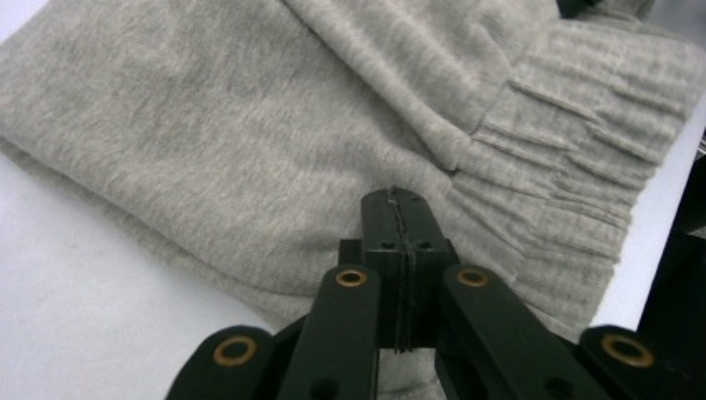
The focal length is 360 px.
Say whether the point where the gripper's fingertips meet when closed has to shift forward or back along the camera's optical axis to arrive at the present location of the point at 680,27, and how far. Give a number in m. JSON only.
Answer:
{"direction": "forward", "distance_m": 0.071}

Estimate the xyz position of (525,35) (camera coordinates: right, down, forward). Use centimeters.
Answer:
(5.1, -4.9, 10.7)

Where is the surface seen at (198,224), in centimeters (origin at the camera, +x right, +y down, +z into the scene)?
(-3.7, 0.6, 8.6)

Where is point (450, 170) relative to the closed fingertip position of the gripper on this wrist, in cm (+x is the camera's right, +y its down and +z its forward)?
(1.7, -1.5, -1.6)

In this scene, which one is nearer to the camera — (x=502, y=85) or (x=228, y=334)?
(x=228, y=334)

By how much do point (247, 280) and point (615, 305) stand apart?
13.1 cm

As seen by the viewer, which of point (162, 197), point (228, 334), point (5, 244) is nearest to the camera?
point (228, 334)

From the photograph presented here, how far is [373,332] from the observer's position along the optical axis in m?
0.058

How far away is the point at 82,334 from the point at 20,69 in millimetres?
72

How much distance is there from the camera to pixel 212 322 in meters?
0.109

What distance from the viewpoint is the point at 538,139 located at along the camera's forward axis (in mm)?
93

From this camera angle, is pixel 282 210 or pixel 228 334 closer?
pixel 228 334

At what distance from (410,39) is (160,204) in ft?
0.249

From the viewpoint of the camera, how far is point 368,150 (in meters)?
0.098

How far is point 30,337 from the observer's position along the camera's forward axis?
0.101 m

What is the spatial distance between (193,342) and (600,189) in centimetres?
12.1

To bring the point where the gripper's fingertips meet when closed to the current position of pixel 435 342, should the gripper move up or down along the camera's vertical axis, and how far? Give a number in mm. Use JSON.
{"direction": "down", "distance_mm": 23}

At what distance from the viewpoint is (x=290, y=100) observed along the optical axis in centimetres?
9.8

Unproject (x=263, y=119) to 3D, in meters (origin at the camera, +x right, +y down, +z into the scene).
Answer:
(-0.024, -0.022, 0.098)

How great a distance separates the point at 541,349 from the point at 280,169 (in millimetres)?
72

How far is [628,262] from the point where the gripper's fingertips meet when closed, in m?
0.101

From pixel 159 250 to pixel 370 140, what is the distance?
7.2cm

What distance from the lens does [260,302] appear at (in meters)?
0.091

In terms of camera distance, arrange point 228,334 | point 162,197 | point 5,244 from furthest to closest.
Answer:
1. point 5,244
2. point 162,197
3. point 228,334

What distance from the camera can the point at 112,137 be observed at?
0.289 feet

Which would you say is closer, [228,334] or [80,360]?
[228,334]

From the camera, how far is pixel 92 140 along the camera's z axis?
87 mm
